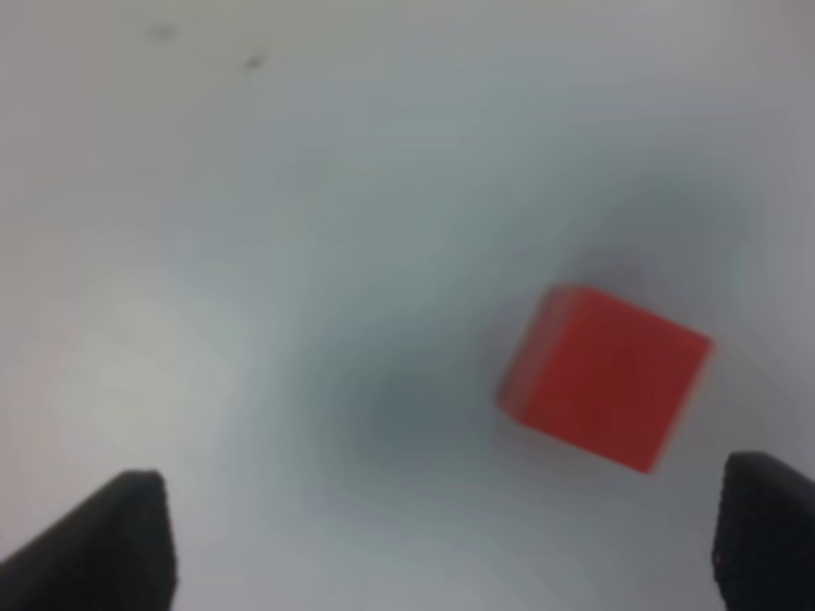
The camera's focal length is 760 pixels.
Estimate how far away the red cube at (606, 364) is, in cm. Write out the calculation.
Physical span ≈ 4.2 cm
Opposite edges: (572, 444), (633, 304)
Span in pixels = √((633 - 572)² + (444 - 304)²) = 153 px
Depth = focal length × physical span / span in pixels = 760 × 4.2 / 153 = 20.9 cm
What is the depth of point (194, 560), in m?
0.249
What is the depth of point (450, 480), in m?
0.254
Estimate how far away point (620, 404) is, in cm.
21.0
